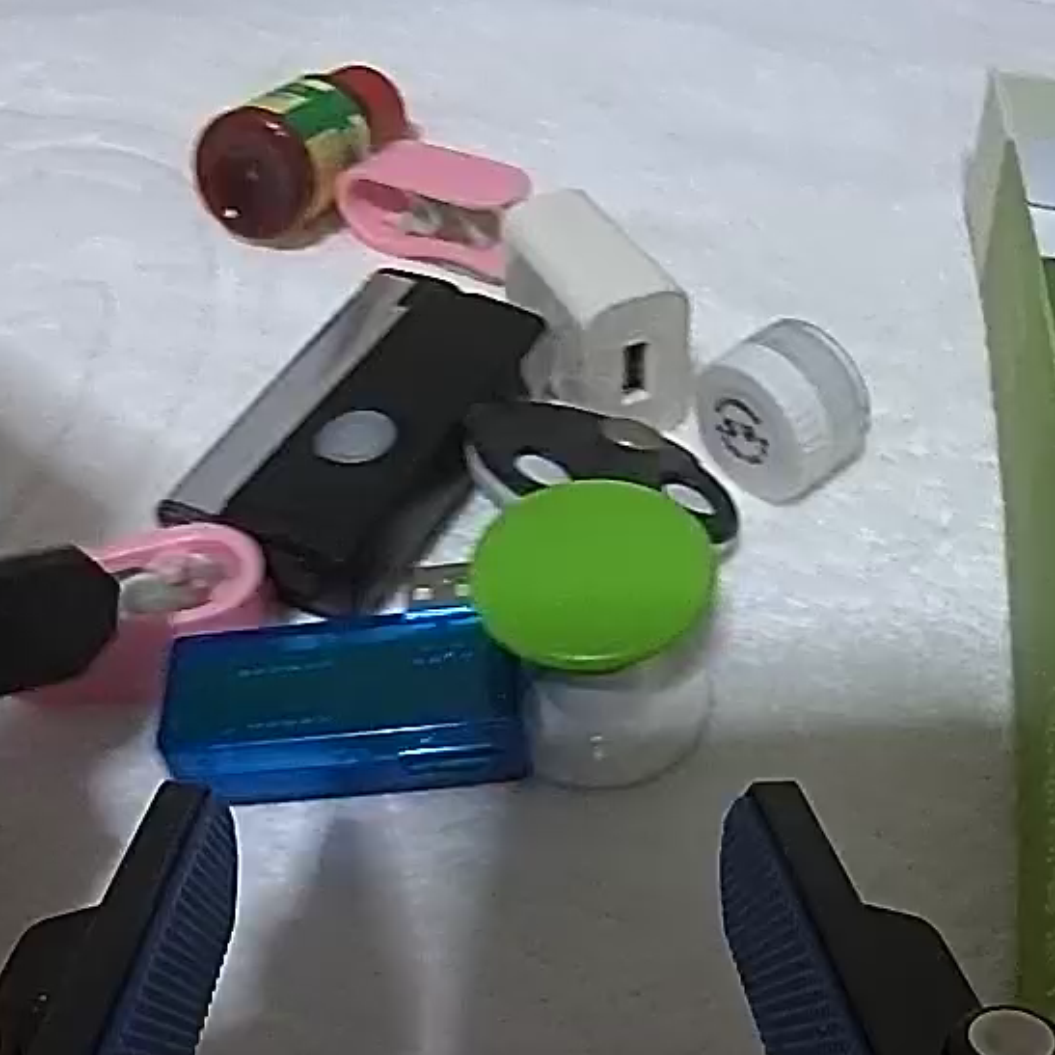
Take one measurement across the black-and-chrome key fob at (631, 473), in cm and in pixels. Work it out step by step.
True span ≈ 4.4 cm
Endpoints: (465, 441), (728, 493)
Span in the image = √((728 - 465)² + (493 - 441)²) = 268 px
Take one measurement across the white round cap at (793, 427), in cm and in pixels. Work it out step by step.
True span ≈ 2.8 cm
Endpoints: (737, 343), (830, 483)
Span in the image = √((830 - 737)² + (483 - 343)²) = 168 px
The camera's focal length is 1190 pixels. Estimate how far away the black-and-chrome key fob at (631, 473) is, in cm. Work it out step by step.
Depth = focal length · true span / span in the image = 1190 · 4.4 / 268 = 19.5 cm
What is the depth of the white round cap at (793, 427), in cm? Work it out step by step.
Depth = focal length · true span / span in the image = 1190 · 2.8 / 168 = 19.8 cm
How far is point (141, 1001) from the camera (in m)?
0.080
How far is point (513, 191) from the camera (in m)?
0.241
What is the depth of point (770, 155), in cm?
28.4
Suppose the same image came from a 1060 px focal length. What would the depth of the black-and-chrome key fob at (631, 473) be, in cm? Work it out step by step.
Depth = focal length · true span / span in the image = 1060 · 4.4 / 268 = 17.4 cm
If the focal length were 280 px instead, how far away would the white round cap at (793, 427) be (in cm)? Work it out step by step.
Depth = focal length · true span / span in the image = 280 · 2.8 / 168 = 4.7 cm
